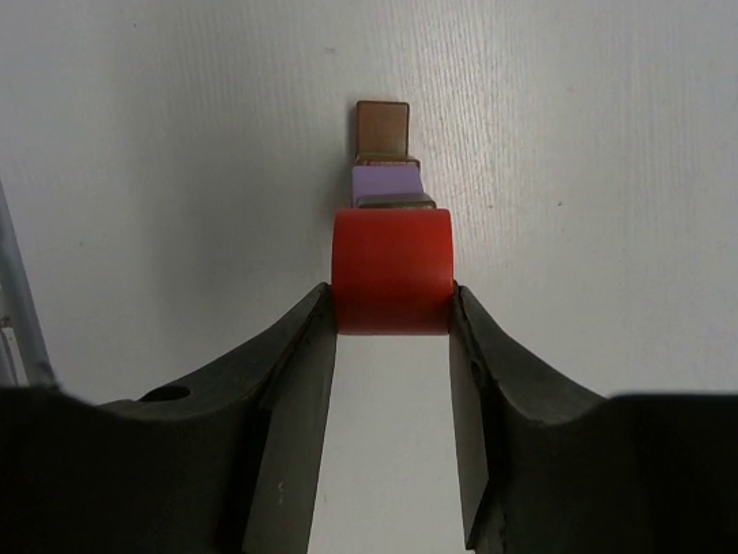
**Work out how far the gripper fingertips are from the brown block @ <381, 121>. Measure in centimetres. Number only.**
18.3

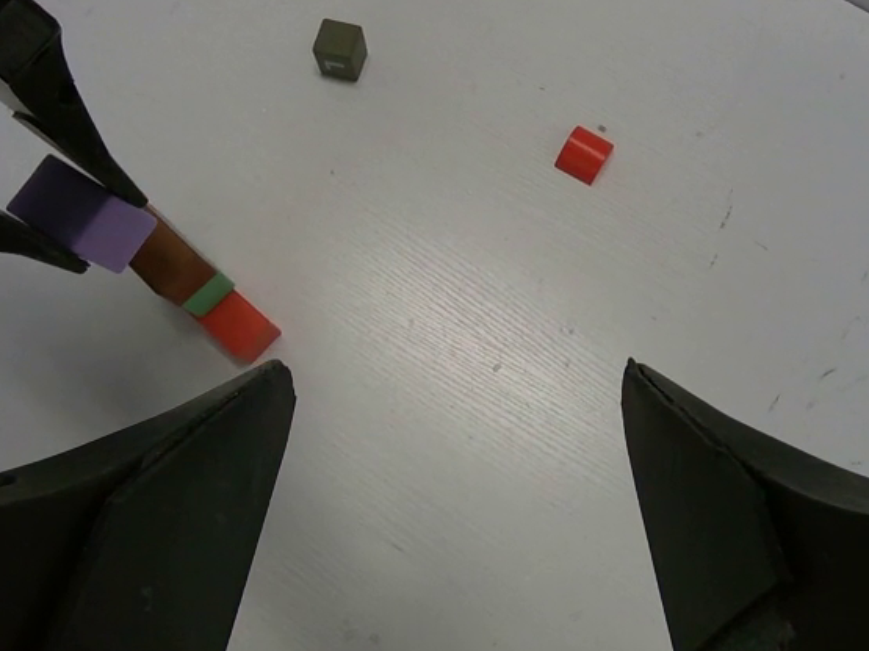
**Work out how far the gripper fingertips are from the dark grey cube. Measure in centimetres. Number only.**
36.5

